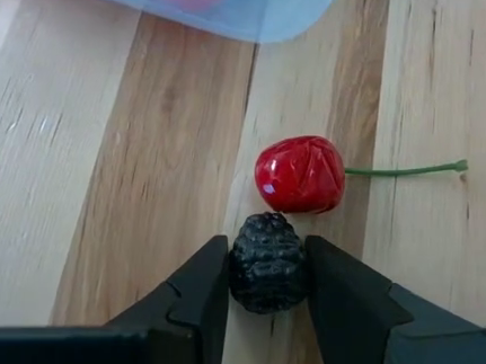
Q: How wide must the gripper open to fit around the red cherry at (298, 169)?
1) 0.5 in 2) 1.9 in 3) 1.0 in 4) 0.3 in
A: 3
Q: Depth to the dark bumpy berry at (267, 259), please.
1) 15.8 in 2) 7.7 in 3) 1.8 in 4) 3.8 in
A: 4
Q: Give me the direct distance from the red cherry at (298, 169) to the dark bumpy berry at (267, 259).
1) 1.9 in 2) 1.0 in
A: 2
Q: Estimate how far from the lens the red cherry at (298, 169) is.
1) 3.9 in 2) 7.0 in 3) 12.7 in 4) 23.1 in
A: 1
